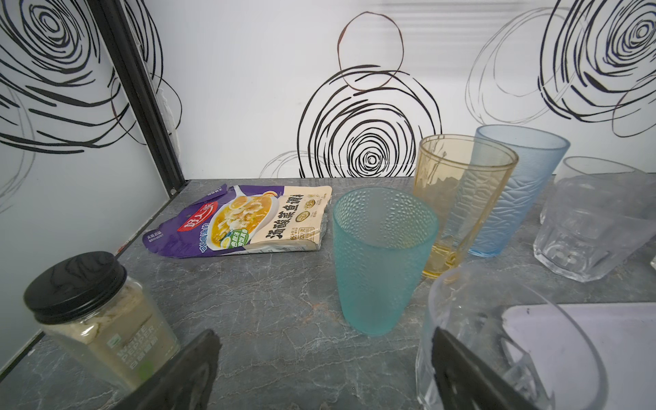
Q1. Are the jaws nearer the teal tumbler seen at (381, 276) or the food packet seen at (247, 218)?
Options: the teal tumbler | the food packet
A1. the teal tumbler

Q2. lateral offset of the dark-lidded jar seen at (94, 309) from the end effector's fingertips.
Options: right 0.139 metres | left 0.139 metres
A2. left 0.139 metres

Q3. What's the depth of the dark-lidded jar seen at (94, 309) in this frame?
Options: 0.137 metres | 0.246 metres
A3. 0.137 metres

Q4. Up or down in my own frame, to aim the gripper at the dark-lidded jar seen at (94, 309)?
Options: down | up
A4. down

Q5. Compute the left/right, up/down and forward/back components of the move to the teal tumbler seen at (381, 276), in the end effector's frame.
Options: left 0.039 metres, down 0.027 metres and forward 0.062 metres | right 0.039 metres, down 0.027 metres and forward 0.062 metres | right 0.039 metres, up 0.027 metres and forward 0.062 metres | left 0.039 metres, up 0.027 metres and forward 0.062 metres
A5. right 0.039 metres, down 0.027 metres and forward 0.062 metres

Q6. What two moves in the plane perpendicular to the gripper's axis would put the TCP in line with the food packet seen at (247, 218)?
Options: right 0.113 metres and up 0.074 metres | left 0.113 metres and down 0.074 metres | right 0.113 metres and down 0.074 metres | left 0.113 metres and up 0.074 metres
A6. left 0.113 metres and down 0.074 metres

